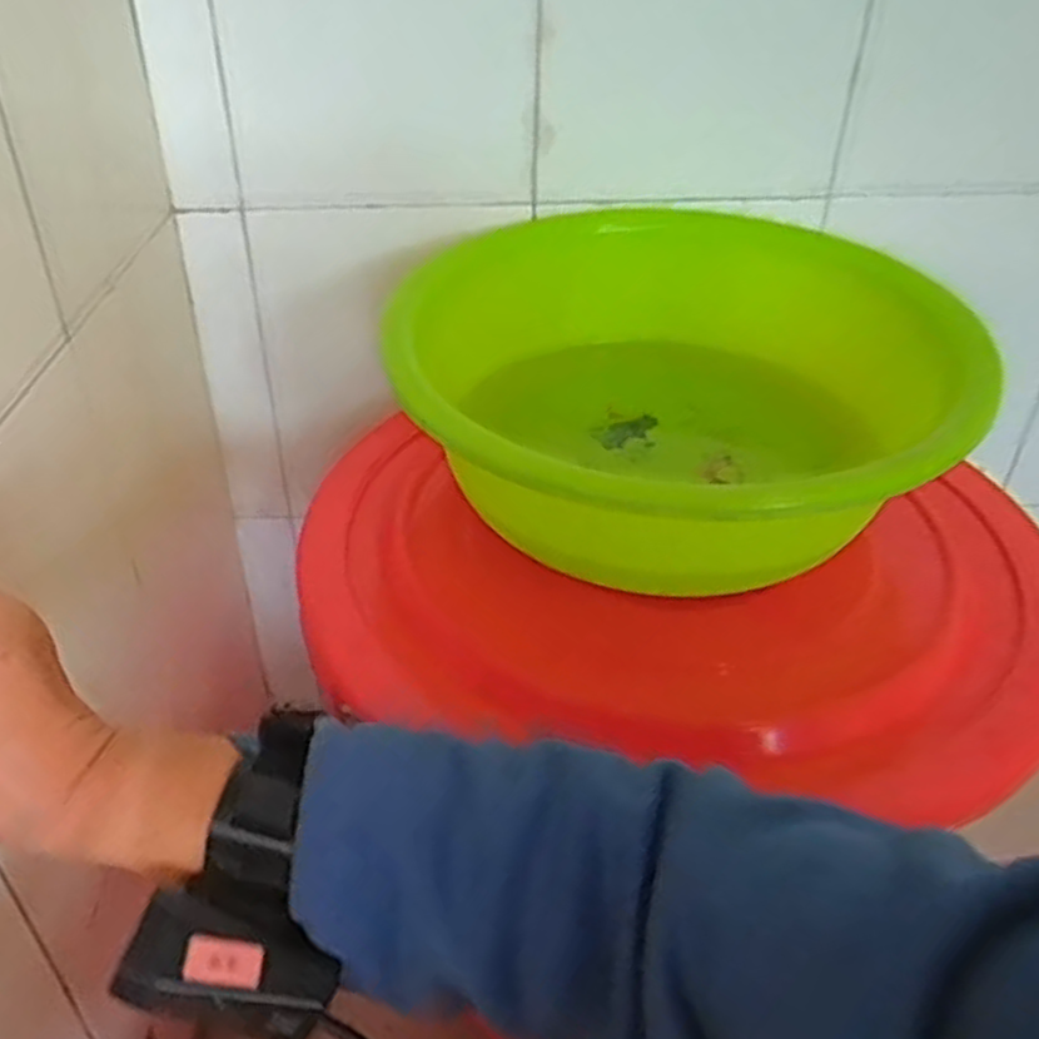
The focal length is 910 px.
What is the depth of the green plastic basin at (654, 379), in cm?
64.7
